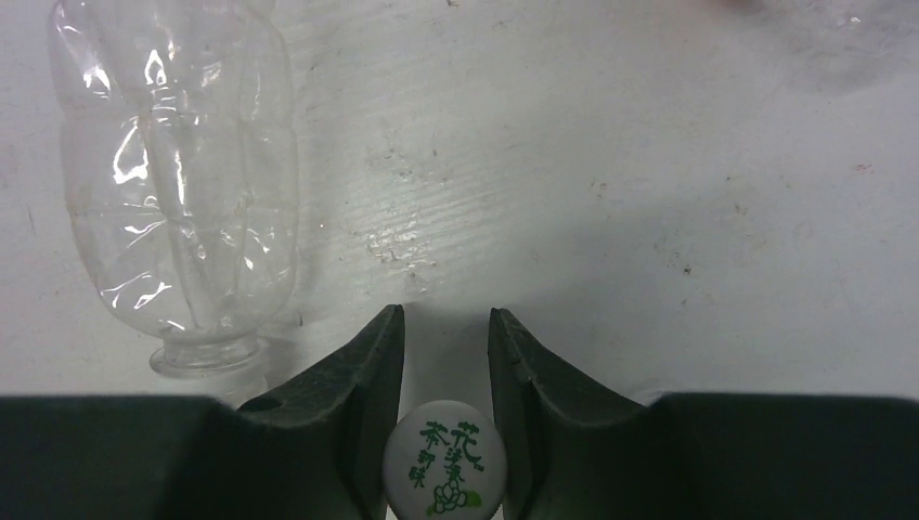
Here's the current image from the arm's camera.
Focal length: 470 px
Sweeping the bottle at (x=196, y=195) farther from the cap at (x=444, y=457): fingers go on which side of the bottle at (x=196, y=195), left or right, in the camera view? right
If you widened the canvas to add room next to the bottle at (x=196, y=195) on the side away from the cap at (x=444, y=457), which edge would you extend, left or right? left
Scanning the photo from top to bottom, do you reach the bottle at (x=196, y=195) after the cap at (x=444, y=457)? no
